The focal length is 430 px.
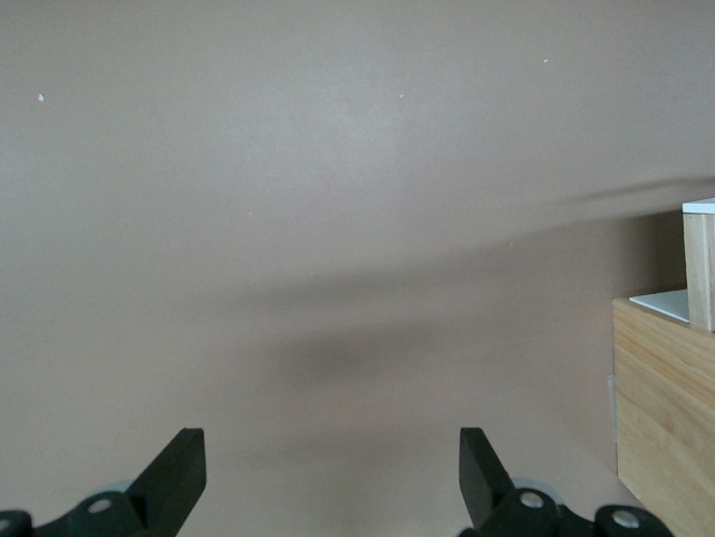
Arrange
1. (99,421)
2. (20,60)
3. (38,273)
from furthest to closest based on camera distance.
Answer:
(99,421)
(38,273)
(20,60)

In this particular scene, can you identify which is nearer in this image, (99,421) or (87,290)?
(87,290)

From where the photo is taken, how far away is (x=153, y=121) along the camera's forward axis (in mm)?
482

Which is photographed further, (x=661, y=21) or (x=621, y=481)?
(x=621, y=481)

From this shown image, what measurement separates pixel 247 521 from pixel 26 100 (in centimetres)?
58.3

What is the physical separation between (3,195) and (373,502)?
23.45 inches

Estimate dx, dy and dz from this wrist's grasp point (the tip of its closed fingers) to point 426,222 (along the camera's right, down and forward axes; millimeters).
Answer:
(87, -123, 349)

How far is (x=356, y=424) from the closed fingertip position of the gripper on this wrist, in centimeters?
42.2

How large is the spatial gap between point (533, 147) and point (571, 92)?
0.236 ft

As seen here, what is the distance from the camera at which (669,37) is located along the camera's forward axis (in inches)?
18.84

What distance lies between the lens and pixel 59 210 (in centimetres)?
49.9

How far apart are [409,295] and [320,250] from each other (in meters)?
0.122

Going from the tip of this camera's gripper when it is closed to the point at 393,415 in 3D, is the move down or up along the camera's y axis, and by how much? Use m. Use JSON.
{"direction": "down", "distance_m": 0.123}

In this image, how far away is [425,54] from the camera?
47.4cm

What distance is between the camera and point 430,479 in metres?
0.583

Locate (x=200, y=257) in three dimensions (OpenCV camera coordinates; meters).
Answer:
(-0.191, -0.018, 0.516)

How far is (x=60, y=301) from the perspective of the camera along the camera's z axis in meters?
0.521

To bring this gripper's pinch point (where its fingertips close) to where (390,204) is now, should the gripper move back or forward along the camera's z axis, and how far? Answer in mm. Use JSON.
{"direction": "forward", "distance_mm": 343}

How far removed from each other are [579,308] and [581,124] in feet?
0.723

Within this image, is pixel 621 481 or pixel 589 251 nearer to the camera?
pixel 589 251

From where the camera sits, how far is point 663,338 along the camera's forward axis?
47.2 cm

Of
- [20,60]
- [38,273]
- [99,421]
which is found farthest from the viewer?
[99,421]

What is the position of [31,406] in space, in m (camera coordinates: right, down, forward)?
(-0.419, 0.169, 0.546)

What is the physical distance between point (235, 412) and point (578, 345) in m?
0.448

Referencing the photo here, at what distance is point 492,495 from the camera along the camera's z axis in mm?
113

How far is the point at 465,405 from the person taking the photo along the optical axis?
22.19 inches

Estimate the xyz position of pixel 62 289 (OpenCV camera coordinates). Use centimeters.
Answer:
(-36.1, 1.9, 51.8)
